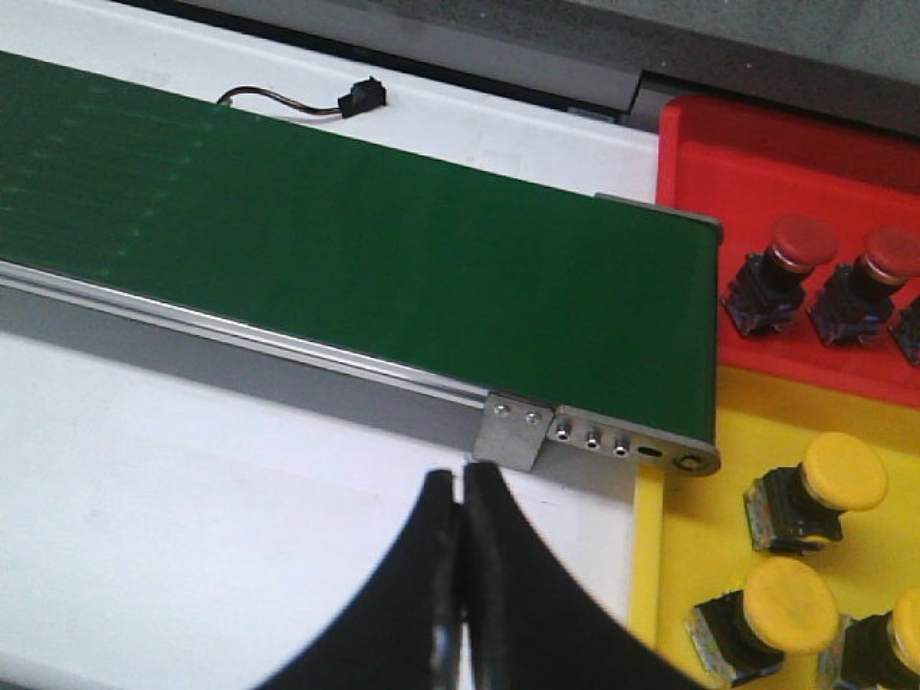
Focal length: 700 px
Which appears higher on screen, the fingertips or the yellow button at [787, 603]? The fingertips are higher in the picture.
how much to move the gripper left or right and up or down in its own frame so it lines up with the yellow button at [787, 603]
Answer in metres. Move 0.133 m to the right and 0.135 m down.
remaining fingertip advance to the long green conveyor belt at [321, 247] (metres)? 0.277 m or so.
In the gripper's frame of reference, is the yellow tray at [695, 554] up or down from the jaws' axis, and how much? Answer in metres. The up/down offset of the yellow tray at [695, 554] from the tool axis, in the gripper's frame, is 0.172 m down.
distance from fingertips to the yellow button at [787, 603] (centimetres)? The yellow button at [787, 603] is 23.1 cm away.
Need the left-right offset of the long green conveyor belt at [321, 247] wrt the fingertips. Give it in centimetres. Should be 7.5 cm to the left.
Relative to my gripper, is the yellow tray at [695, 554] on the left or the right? That's right.
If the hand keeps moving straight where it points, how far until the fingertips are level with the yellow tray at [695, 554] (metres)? The yellow tray at [695, 554]: 0.209 m.
